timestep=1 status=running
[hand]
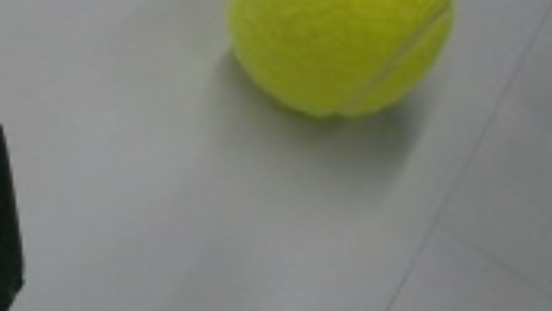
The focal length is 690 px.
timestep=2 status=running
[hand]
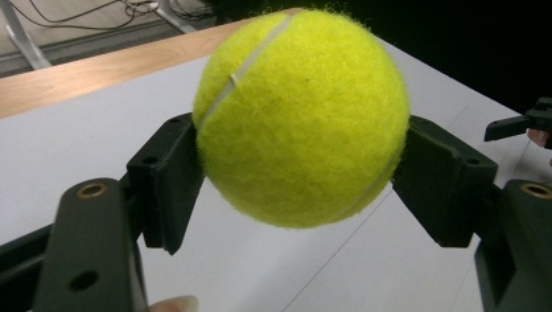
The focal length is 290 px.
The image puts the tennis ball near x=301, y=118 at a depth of 7.5 centimetres.
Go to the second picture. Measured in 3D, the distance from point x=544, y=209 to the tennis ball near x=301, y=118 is 5.8 centimetres.
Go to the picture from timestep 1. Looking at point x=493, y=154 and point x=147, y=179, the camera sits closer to point x=147, y=179.
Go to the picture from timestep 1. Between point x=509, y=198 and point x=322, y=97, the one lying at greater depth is point x=509, y=198.
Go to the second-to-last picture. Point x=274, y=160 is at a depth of 21.2 centimetres.
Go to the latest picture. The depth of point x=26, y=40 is 143.1 centimetres.
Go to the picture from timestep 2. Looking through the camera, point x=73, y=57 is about 150.0 centimetres away.
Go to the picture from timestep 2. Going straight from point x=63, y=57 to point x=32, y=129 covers 157.1 centimetres.
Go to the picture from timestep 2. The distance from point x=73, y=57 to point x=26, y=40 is 20.6 centimetres.
